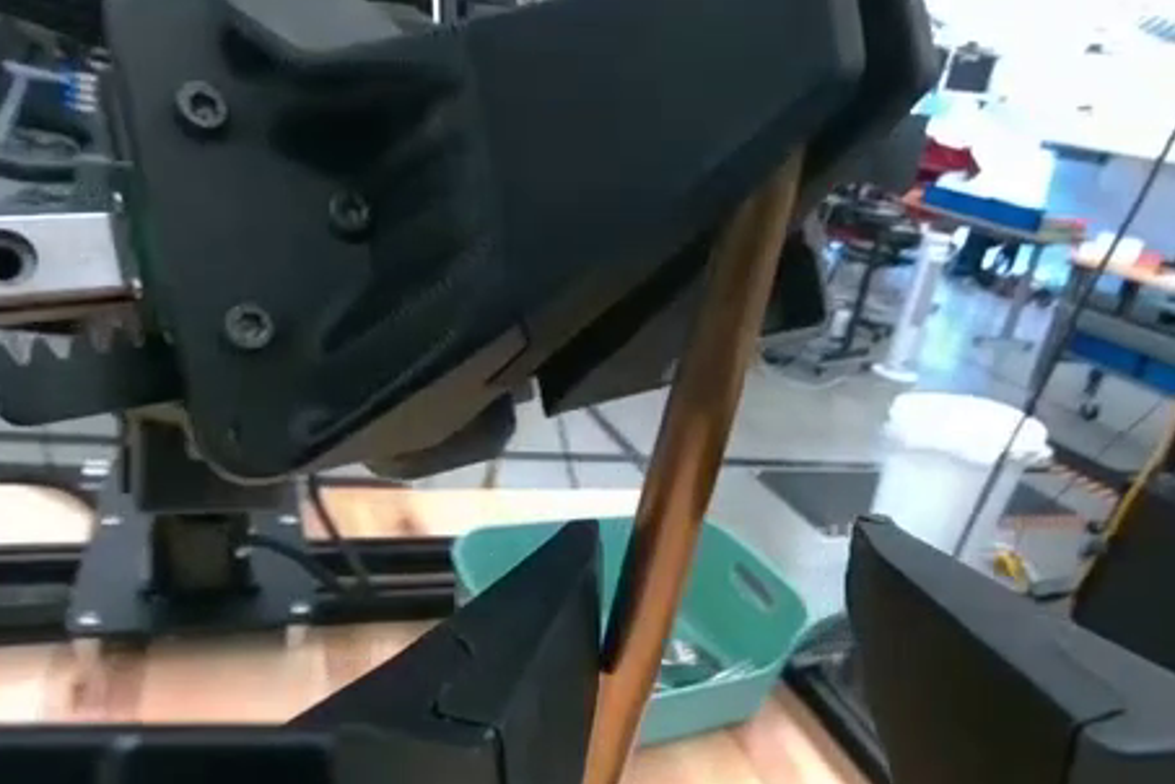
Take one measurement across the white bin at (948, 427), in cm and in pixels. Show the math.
Actual size ~ 38.3 cm
Edge pixels: (885, 428), (1010, 497)
Size in pixels = sqrt((1010 - 885)**2 + (497 - 428)**2) = 143 px
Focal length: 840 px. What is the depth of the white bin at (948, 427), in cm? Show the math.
Distance = focal length * actual size / size in pixels = 840 * 38.3 / 143 = 225.0 cm
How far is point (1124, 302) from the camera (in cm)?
390.5
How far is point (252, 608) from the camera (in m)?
0.492
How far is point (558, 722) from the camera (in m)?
0.078
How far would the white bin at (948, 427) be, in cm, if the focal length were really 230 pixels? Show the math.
Distance = focal length * actual size / size in pixels = 230 * 38.3 / 143 = 61.6 cm
